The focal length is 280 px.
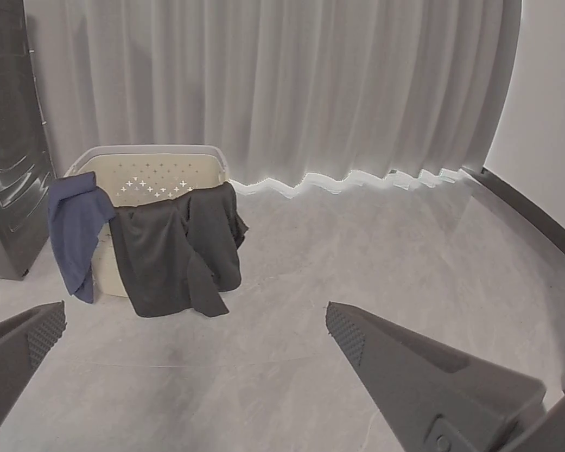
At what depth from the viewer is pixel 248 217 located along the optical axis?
1094 millimetres

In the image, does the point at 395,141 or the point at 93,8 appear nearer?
the point at 93,8

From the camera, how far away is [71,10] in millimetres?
590

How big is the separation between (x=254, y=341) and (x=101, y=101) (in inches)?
36.88

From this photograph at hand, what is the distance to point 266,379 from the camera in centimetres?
63.3

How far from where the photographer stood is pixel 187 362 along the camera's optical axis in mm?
617

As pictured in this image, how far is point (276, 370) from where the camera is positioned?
0.656 m

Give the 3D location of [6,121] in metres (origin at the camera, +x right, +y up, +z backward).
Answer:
(-0.705, 0.248, -0.461)

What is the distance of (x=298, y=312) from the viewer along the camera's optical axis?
2.619ft

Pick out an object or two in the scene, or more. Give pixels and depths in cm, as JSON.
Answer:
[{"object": "basket", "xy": [151, 173], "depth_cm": 72.0}]

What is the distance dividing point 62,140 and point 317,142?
107.6cm

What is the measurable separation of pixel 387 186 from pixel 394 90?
0.479 meters

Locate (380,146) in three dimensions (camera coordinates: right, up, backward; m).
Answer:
(0.480, 0.357, -1.337)

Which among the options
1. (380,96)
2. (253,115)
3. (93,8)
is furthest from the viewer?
(380,96)

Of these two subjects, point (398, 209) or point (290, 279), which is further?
point (398, 209)

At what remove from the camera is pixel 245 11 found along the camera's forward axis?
0.787 m

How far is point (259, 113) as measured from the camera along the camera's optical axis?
1.028 meters

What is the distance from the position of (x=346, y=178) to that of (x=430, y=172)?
22.20 inches
